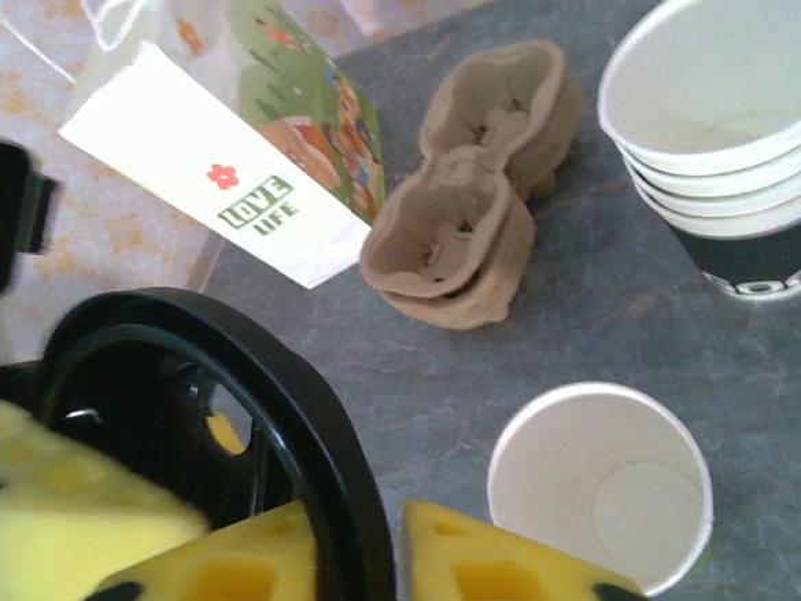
the cup at [595, 432] horizontal offset from tool tip: Right: 105mm.
fingertip-to-bag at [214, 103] displacement: Left: 108mm, up: 48mm, forward: 336mm.
